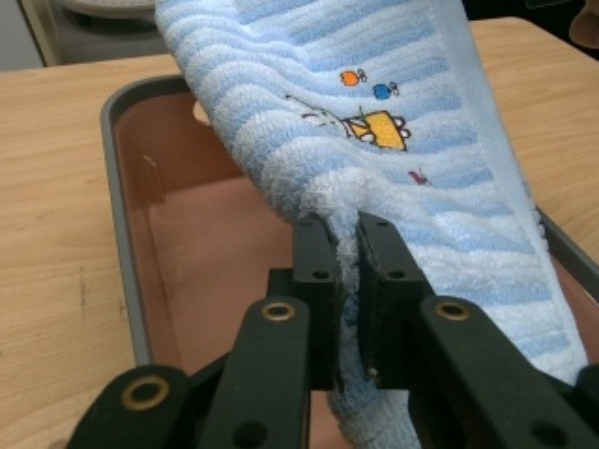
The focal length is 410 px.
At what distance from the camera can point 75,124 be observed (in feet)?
1.153

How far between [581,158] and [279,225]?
0.309 metres

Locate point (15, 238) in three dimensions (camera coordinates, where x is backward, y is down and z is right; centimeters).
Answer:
(-26.8, 0.9, -18.9)

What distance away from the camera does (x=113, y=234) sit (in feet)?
0.911

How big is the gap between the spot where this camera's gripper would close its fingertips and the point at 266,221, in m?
0.185

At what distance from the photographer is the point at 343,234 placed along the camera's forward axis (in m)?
0.108

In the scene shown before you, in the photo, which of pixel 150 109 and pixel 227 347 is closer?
pixel 227 347

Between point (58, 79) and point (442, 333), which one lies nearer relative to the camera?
point (442, 333)

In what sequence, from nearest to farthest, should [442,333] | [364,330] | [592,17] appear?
1. [442,333]
2. [364,330]
3. [592,17]

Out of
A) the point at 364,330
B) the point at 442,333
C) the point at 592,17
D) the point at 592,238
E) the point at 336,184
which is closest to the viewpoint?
the point at 442,333

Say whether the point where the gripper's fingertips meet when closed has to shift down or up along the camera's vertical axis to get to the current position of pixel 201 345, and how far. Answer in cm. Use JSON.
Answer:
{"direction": "down", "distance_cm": 6.1}

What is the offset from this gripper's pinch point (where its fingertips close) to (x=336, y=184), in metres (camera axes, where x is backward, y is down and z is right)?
(-0.003, -0.019, 0.001)

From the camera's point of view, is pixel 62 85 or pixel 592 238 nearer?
pixel 592 238

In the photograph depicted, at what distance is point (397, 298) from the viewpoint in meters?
0.079

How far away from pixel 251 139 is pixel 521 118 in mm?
396

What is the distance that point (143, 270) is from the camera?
0.181 m

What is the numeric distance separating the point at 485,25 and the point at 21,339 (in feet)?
2.160

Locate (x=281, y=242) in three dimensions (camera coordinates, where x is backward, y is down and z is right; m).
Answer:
(-0.284, 0.012, -0.012)

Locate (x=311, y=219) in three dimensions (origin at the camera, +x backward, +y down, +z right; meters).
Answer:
(-0.110, -0.001, 0.003)

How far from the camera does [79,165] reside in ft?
1.042

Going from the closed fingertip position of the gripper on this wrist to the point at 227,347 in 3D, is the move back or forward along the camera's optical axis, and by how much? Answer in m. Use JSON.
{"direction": "forward", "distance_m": 0.118}

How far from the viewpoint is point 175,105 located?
0.865 feet

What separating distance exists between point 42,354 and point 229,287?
0.354ft

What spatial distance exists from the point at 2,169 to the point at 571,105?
56.1 cm

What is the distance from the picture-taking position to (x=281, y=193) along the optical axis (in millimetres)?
126

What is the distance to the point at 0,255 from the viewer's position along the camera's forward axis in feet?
0.847

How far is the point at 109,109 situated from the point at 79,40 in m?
1.674
